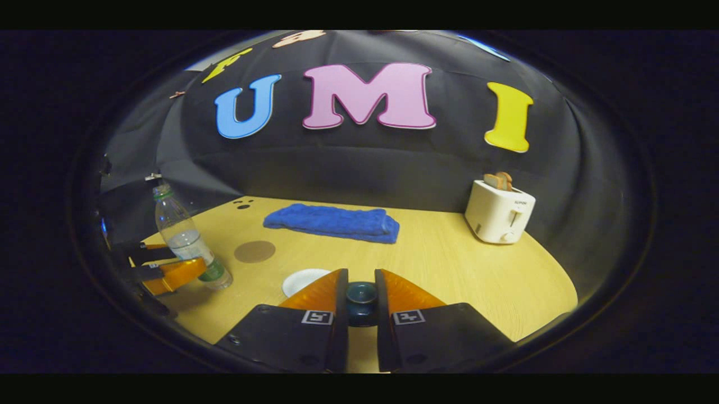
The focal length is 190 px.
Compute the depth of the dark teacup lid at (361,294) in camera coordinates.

11.3 cm

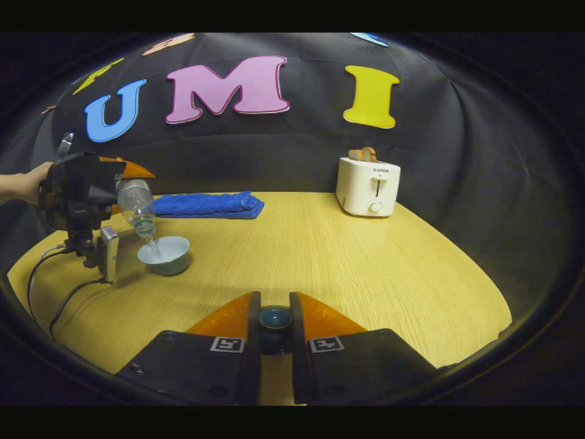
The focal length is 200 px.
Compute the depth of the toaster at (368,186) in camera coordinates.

43.7 cm

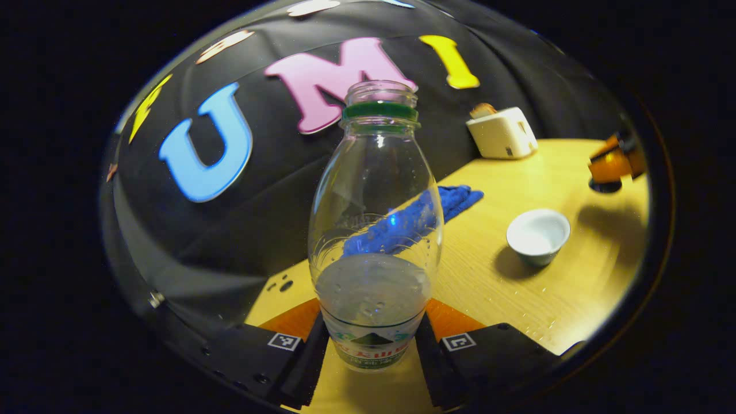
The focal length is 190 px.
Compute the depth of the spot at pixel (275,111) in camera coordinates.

33.9 cm

